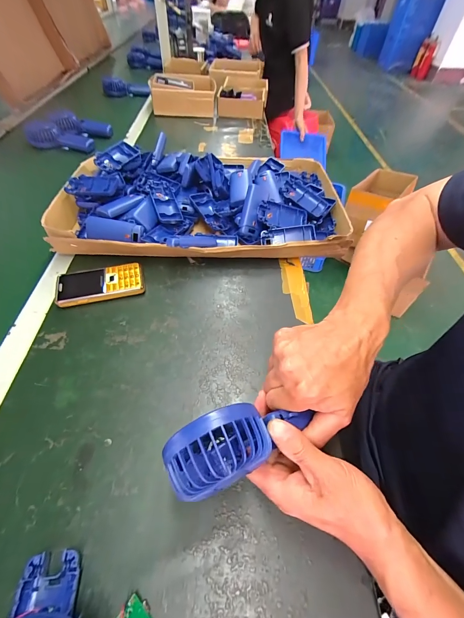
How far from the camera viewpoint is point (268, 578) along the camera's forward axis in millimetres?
239

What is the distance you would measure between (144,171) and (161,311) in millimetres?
326

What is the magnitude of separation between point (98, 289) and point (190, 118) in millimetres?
820

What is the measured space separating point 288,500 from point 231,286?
0.298 meters

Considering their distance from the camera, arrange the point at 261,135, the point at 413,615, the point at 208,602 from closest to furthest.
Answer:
the point at 413,615 < the point at 208,602 < the point at 261,135

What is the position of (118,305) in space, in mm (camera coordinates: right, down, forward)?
(-174, -6, 419)

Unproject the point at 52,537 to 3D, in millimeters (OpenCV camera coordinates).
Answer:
(-167, 213, 254)

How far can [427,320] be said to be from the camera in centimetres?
129.5

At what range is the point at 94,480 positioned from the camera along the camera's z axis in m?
0.281

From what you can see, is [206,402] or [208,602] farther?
[206,402]

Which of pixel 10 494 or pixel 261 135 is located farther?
pixel 261 135

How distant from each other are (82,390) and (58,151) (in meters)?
0.784

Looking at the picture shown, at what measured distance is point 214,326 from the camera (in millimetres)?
400

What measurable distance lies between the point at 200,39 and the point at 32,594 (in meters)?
2.079

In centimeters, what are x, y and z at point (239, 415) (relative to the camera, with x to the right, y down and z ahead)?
(0.6, 8.4, 21.4)

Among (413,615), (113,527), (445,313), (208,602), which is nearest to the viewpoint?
(413,615)

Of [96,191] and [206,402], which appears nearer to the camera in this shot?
[206,402]

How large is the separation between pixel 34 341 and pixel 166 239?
0.235 meters

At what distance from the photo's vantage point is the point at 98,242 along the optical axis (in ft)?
1.418

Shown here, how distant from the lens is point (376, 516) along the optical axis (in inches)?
8.25

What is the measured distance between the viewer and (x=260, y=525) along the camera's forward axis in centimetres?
26.2

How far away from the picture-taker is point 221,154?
80.5 centimetres

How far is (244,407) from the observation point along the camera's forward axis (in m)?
0.223
